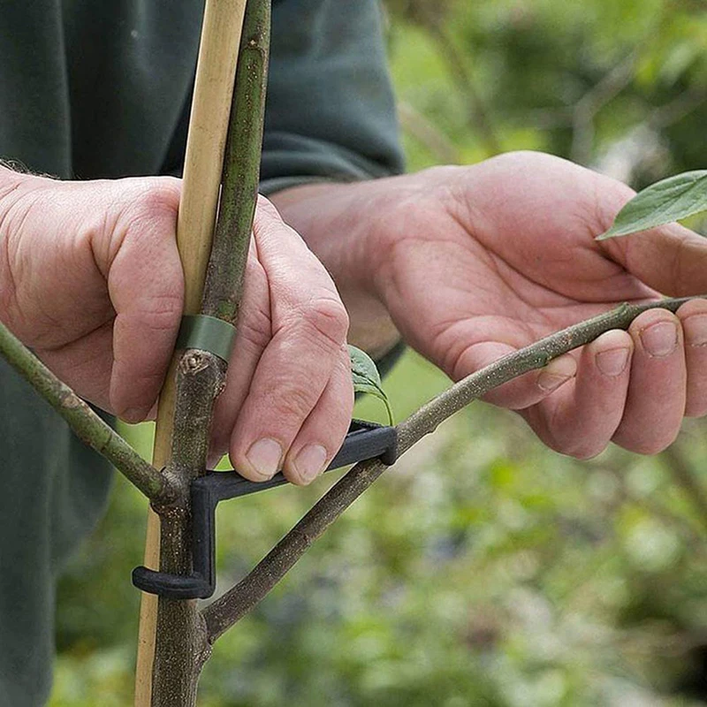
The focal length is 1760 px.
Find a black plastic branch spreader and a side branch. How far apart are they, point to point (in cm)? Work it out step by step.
Black plastic branch spreader: at (239, 486), depth ≈ 50.3 cm
Side branch: at (407, 438), depth ≈ 55.4 cm
Offset in the image plane ≈ 5.1 cm
Depth offset = 55.4 - 50.3 = 5.1 cm
Straight-line distance = sqrt(offset in the image plane^2 + depth offset^2) = sqrt(5.1^2 + 5.1^2) = 7.2 cm
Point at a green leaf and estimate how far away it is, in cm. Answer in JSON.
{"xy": [368, 377], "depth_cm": 57.0}
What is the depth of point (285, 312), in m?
0.528
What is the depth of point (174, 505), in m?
0.494
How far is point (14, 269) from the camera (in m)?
0.531
